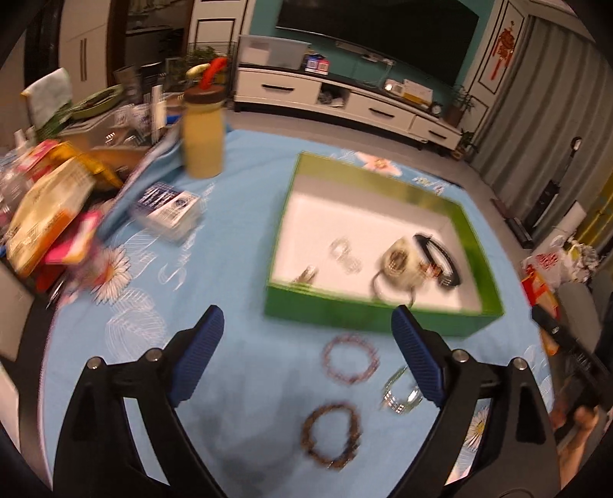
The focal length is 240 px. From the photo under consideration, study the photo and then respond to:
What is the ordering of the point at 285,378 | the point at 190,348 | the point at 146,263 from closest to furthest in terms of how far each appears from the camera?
the point at 190,348 → the point at 285,378 → the point at 146,263

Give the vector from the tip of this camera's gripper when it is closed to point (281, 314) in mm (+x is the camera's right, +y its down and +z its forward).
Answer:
(-23, 31, 80)

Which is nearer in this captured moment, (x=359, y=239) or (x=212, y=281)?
(x=212, y=281)

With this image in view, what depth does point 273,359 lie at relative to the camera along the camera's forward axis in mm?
198

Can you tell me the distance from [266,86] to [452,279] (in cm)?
169.9

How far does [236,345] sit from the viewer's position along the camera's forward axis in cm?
19.8

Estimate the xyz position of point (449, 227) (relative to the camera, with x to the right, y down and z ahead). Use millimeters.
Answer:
(243, -26, 348)

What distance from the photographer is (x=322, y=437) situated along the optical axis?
15.6cm

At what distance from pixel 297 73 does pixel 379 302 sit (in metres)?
1.708

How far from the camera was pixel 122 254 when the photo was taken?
21.9 cm

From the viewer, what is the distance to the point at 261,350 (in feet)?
0.660

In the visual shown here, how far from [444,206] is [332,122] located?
5.483 ft

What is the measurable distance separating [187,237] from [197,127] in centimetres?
15.4

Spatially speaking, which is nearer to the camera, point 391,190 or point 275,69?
point 391,190

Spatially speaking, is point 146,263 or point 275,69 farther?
point 275,69

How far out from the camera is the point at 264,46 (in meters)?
1.184

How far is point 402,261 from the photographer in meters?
0.267

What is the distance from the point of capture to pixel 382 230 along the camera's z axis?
1.133ft

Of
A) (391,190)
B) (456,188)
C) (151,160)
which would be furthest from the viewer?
(456,188)

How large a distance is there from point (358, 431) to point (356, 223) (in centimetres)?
27.1

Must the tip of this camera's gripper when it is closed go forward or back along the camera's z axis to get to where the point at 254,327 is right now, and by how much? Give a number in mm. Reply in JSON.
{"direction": "forward", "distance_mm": 84}

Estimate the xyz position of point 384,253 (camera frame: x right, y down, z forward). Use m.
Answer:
(0.108, 0.014, 0.315)

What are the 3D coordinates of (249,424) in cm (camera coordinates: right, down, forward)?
(-4.9, 15.5, 15.3)

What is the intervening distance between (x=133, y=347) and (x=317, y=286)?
0.682 ft

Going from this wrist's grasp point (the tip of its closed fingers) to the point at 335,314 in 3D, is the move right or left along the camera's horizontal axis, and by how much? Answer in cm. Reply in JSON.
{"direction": "right", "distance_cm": 2.6}

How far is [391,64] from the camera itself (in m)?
1.492

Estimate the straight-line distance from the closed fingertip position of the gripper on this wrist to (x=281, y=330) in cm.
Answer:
10.4
